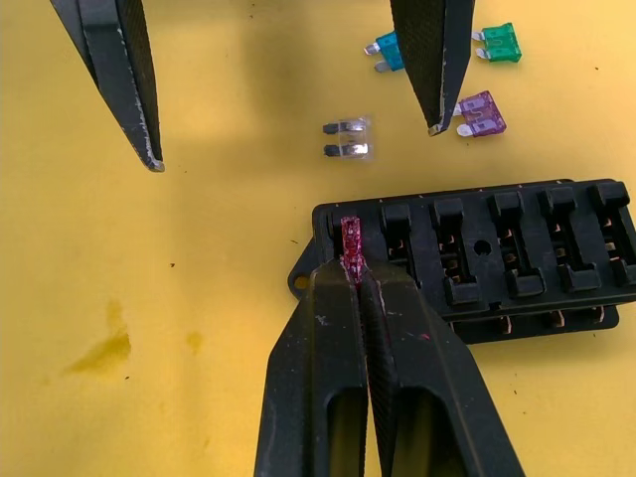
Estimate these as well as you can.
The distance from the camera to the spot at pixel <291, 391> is 0.060 m.
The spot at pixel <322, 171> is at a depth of 0.152 m.
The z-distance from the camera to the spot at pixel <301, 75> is 0.166 m.
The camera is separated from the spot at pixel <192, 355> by 0.131 m.
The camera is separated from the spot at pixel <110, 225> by 0.142 m.
